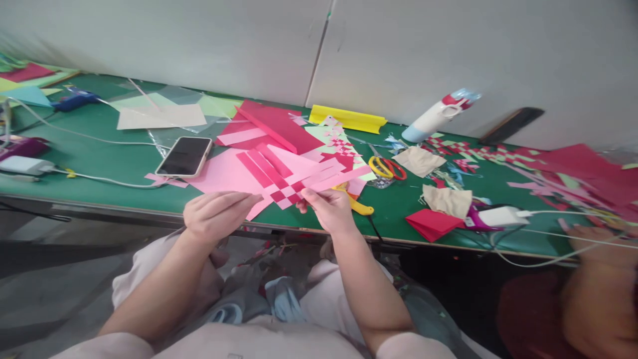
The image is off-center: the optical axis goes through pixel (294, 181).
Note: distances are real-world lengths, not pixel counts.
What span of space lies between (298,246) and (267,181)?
85.5 cm

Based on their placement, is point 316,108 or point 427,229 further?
point 316,108

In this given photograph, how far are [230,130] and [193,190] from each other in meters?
0.254

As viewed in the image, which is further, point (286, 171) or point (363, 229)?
point (363, 229)

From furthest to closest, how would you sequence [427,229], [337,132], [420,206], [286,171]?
[337,132]
[420,206]
[427,229]
[286,171]

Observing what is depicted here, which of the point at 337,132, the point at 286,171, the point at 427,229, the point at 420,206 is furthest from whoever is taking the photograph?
the point at 337,132

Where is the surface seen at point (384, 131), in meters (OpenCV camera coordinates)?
(0.333, -0.244, 0.586)

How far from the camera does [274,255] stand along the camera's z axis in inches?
35.27

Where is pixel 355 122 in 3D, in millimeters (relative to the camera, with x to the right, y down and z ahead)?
(209, -268, 542)

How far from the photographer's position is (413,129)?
1.749ft

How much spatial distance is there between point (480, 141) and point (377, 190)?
1.979 feet

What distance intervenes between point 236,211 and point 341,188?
253 millimetres

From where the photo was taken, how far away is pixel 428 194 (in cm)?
41.9

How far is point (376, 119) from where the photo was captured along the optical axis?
554mm

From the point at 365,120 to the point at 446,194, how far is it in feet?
1.244

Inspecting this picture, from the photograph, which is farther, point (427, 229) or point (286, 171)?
point (427, 229)

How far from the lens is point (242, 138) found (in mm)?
446

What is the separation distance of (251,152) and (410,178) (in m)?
0.453

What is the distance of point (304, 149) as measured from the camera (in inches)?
17.89

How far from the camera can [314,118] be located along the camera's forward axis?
0.544 meters

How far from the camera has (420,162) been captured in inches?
19.30

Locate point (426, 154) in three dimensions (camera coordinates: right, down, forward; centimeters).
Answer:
(41.5, -11.1, 49.9)

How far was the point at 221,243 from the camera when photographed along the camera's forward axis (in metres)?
0.679
